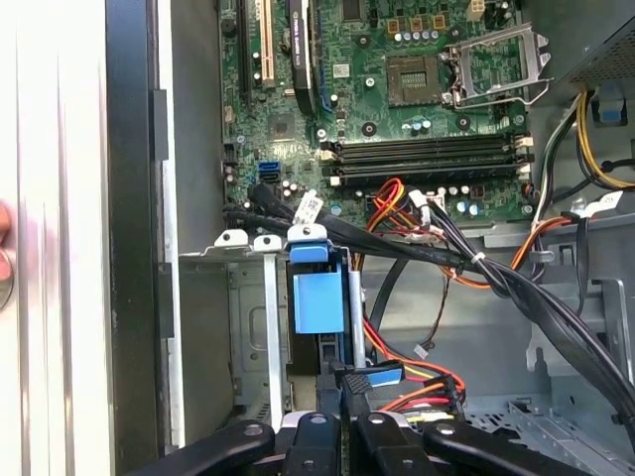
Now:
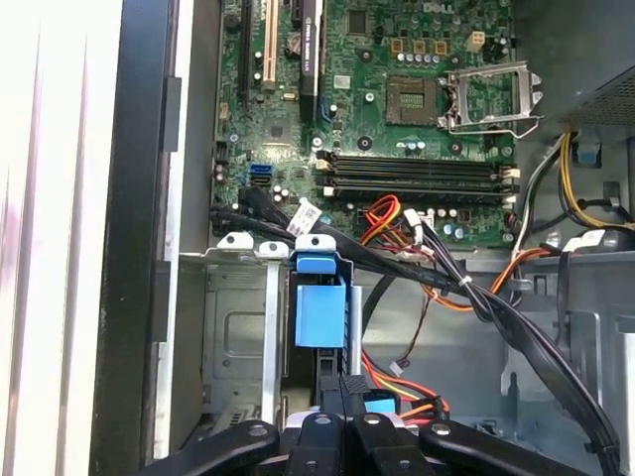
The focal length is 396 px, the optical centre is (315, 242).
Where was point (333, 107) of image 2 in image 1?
[334, 97]
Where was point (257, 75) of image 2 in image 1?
[256, 75]
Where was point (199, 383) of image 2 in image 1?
[229, 376]
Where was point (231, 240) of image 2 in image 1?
[227, 237]
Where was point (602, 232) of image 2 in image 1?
[620, 193]
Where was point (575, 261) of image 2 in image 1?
[594, 226]
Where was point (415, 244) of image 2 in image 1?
[422, 225]
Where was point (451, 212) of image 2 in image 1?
[464, 189]
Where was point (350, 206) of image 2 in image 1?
[359, 194]
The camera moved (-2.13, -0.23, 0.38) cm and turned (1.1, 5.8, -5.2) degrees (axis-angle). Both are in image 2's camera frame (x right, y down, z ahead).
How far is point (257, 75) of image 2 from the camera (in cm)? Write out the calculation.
Same point in image 1: (256, 75)
Lens distortion: small
Without the rotation = (256, 75) rotated by (-1.1, -5.8, 5.2) degrees = (230, 74)
Disparity in x = 230 − 257 = -27 px
Pixels from centre = 230 − 315 = -85 px
Depth = (focal length × move right − pixels from centre × move ahead) ÷ disparity = (396 × (-2.13) − (-85) × 0.38) ÷ (-27) = (-843.48 − (-32.3)) ÷ (-27) = -811.18 ÷ (-27) = 30.0 cm
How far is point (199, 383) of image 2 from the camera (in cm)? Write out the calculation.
Same point in image 1: (229, 376)
Lens distortion: small
Without the rotation = (229, 376) rotated by (-1.1, -5.8, 5.2) degrees = (172, 378)
Disparity in x = 172 − 199 = -27 px
Pixels from centre = 172 − 315 = -143 px
Depth = (focal length × move right − pixels from centre × move ahead) ÷ disparity = (396 × (-2.13) − (-143) × 0.38) ÷ (-27) = (-843.48 − (-54.34)) ÷ (-27) = -789.14 ÷ (-27) = 29.2 cm
